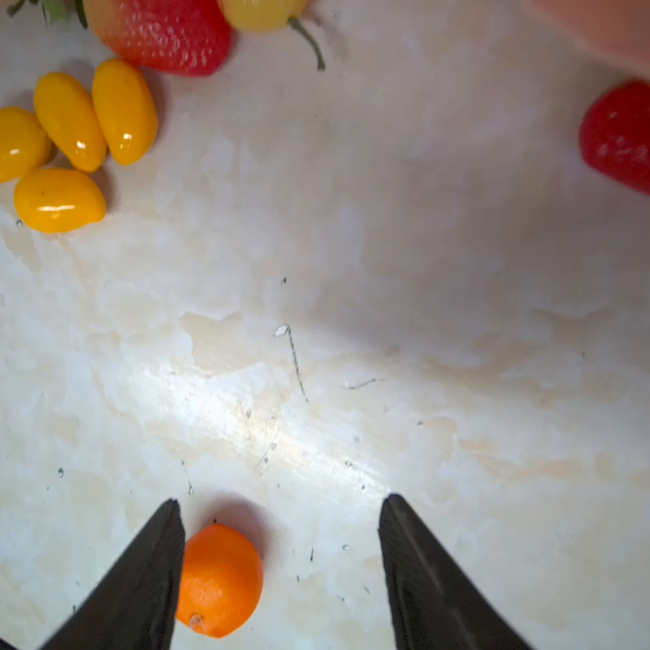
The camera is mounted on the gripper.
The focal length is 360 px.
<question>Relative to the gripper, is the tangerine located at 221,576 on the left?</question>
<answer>Yes</answer>
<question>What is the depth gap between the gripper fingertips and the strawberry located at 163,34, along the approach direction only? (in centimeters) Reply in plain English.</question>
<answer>The along-axis distance from the fingertips to the strawberry located at 163,34 works out to 10.6 cm.</answer>
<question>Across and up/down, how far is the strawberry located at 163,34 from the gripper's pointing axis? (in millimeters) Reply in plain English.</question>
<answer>The alignment correction needed for the strawberry located at 163,34 in the tool frame is 47 mm left and 115 mm up.</answer>
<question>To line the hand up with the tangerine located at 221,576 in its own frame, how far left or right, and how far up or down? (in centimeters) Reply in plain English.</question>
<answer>The in-plane displacement from the gripper axis to the tangerine located at 221,576 amounts to 2.8 cm left and 7.9 cm down.</answer>
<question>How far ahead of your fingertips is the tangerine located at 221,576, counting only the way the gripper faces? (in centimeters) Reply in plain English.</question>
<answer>Projected onto the approach axis, the distance from the fingertips to the tangerine located at 221,576 comes to 3.2 cm.</answer>
